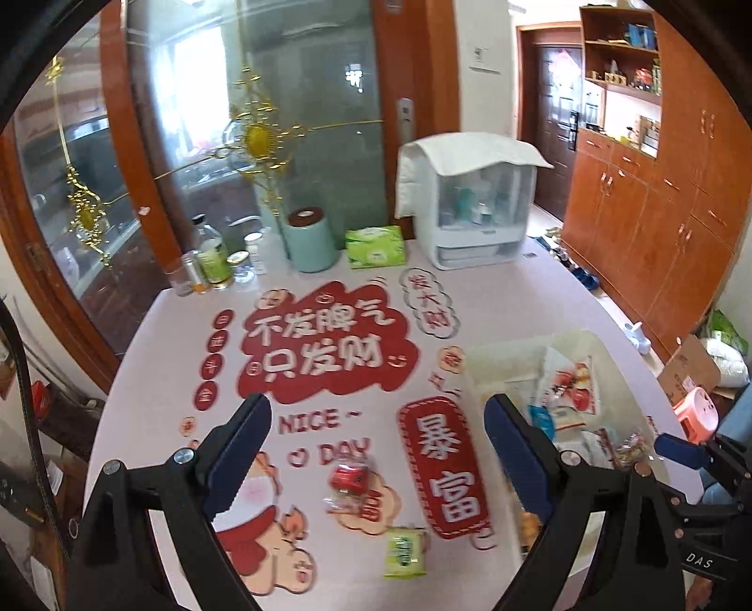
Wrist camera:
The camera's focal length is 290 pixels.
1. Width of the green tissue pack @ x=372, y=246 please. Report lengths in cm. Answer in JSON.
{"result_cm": 9.1}
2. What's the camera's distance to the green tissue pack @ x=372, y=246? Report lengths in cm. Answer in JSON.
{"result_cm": 62.5}
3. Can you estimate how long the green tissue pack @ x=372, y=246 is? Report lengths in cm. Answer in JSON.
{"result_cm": 12.8}
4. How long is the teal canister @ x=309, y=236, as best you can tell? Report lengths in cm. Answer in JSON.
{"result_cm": 15.1}
